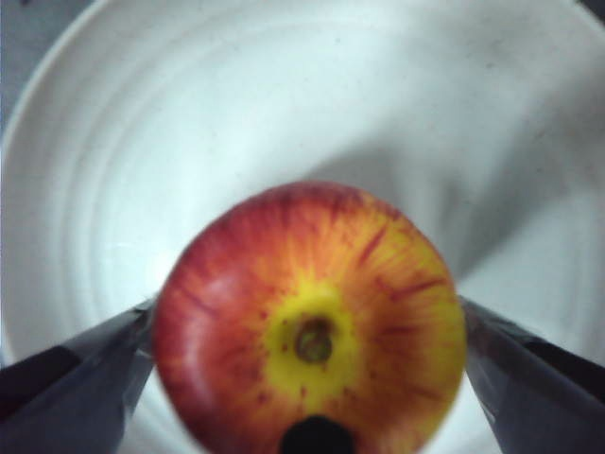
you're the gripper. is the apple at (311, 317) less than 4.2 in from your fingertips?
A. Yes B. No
A.
